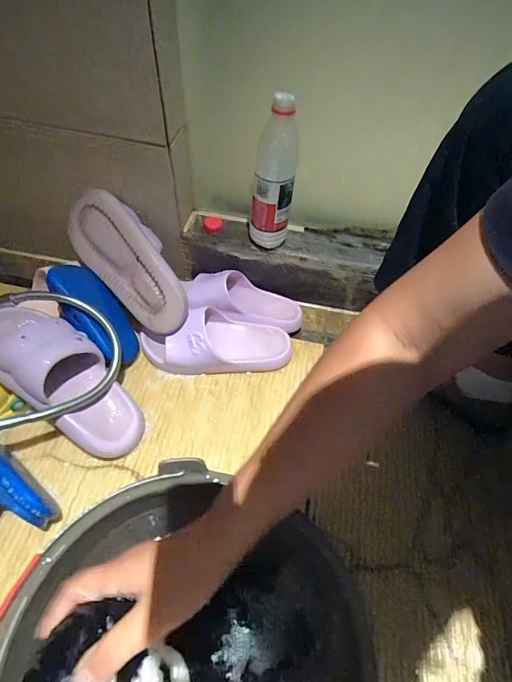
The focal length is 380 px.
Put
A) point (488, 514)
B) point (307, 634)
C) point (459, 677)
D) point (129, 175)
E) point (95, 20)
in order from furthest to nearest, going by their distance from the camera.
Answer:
point (129, 175), point (488, 514), point (459, 677), point (95, 20), point (307, 634)

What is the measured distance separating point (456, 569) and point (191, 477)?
0.362 metres

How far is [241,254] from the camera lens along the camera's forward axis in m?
0.666

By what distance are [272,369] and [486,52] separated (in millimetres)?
511

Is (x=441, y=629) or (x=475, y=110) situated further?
(x=441, y=629)

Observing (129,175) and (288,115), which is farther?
(129,175)

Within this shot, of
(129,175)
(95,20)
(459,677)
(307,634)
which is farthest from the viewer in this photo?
(129,175)

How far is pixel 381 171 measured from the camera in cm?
56.4

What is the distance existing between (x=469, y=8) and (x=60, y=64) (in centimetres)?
46.4

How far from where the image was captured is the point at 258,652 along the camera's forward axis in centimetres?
30.4

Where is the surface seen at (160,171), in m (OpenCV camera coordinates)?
(-0.141, -0.251, 0.562)

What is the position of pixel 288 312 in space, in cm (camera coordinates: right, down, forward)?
(5.9, -5.0, 67.8)

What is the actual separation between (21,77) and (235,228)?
342mm

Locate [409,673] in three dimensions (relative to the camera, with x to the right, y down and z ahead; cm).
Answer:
(16.8, 36.6, 41.8)

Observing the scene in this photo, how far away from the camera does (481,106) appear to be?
31.7 centimetres

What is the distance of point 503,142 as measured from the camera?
31.1cm

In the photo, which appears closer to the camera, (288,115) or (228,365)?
(288,115)

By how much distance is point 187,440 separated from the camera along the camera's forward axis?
55.7cm

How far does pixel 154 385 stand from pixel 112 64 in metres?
0.413

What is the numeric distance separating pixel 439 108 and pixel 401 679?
2.300 ft

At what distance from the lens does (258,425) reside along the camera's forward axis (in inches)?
22.59

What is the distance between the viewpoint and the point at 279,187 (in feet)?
1.841

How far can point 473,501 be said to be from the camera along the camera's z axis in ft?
1.623
